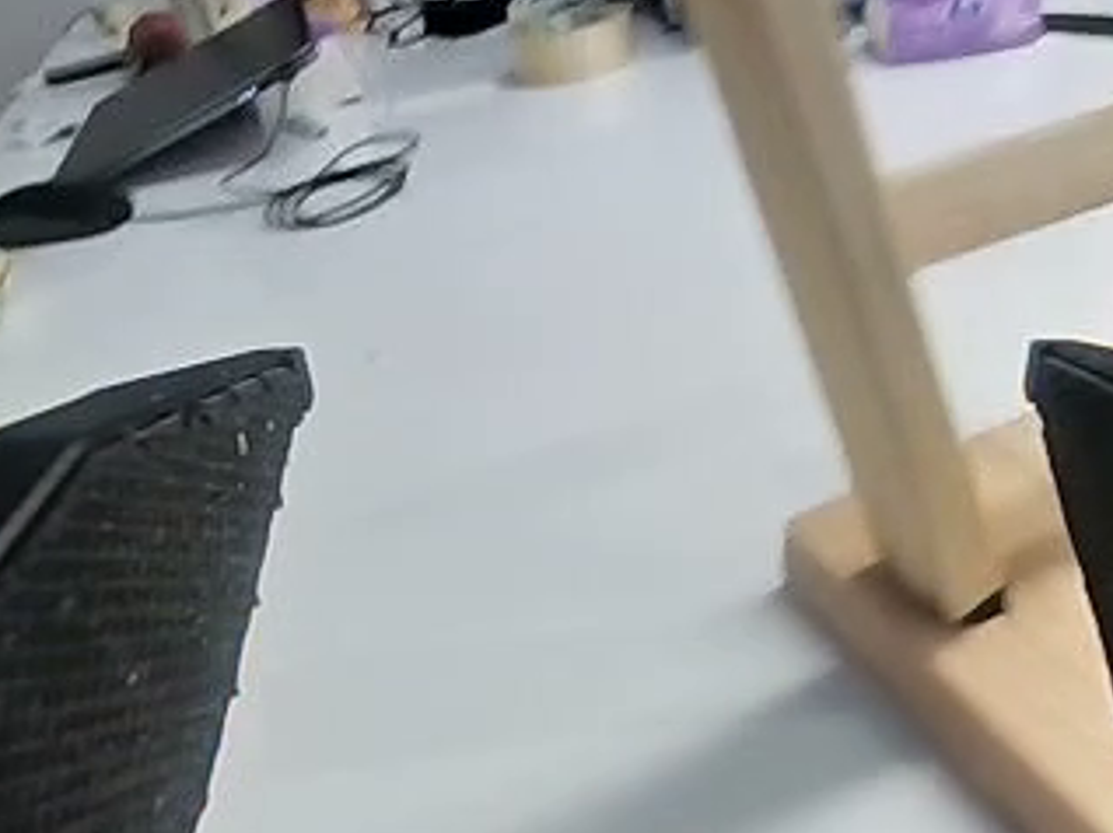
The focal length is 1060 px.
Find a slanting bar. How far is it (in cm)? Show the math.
Location: (1069, 169)
Edge pixels: (1039, 133), (1068, 220)
Apparent size = √((1068 − 1039)² + (220 − 133)²) = 92 px
Real size ≈ 2.5 cm
Distance = focal length × real size ÷ apparent size = 1060 × 2.5 ÷ 92 = 28.8 cm
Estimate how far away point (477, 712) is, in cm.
31.0
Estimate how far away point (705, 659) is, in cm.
31.6
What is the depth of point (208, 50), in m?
0.994
